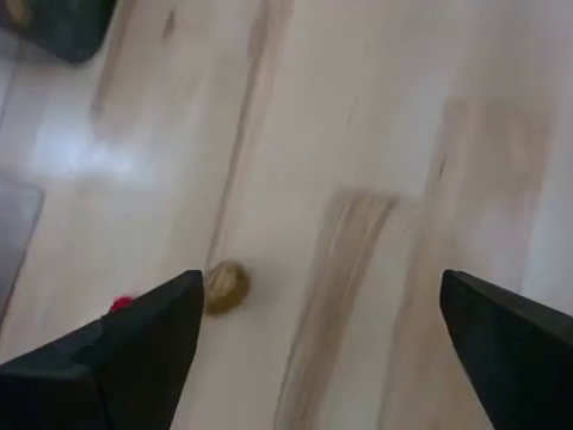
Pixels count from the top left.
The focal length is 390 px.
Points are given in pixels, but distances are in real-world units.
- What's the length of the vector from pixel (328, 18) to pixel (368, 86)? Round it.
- 2in
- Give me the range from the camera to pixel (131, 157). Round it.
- 9in
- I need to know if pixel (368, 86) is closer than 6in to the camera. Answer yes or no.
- no
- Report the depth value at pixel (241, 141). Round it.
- 8in
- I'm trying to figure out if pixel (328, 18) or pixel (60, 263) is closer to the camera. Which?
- pixel (328, 18)
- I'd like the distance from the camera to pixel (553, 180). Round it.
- 6in
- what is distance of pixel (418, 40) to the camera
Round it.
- 7in
